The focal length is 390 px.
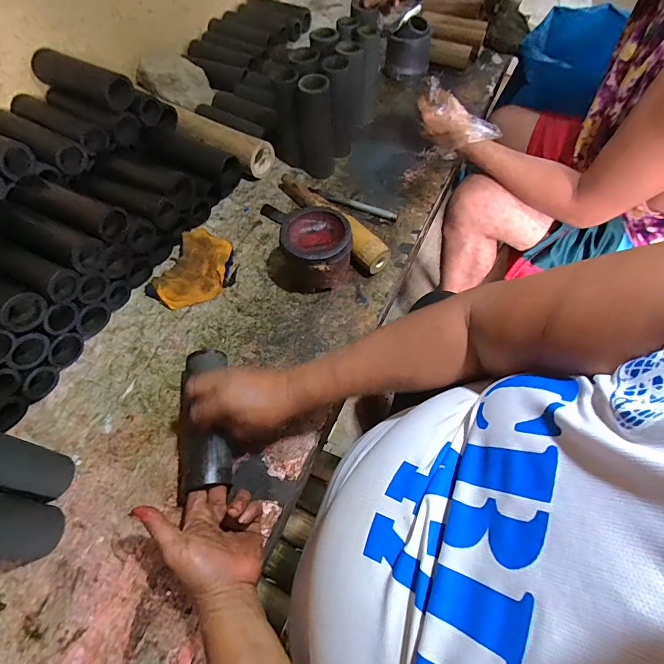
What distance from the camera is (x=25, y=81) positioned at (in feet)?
2.335

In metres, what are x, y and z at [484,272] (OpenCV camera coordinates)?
(0.340, -0.133, 0.863)

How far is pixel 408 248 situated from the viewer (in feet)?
2.301

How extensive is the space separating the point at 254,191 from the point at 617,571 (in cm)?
78.3

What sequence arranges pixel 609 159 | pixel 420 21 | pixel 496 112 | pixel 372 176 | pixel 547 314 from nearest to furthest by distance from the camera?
pixel 547 314, pixel 609 159, pixel 372 176, pixel 420 21, pixel 496 112

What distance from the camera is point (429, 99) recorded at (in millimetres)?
723

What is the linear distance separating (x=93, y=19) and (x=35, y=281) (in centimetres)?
62.2

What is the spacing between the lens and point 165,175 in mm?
687

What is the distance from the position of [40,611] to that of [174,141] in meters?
0.732

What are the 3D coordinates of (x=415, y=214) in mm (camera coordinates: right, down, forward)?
(159, -224, 736)

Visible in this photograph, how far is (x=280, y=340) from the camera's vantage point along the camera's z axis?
612mm

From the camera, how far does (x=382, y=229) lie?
719mm

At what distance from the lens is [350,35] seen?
0.744 meters

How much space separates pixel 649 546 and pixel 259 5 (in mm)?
1347

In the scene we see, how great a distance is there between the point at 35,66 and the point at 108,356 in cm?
56.6

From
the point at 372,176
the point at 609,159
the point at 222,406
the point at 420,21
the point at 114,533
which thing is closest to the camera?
the point at 222,406

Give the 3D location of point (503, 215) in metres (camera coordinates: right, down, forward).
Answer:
(0.322, -0.219, 0.722)

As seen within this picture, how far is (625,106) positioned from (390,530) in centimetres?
71.4

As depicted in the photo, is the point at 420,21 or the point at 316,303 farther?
the point at 420,21

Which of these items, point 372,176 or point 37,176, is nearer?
point 37,176

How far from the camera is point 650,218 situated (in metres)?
0.677

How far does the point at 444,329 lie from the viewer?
0.401 metres

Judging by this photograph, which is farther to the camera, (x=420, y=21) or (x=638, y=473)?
(x=420, y=21)
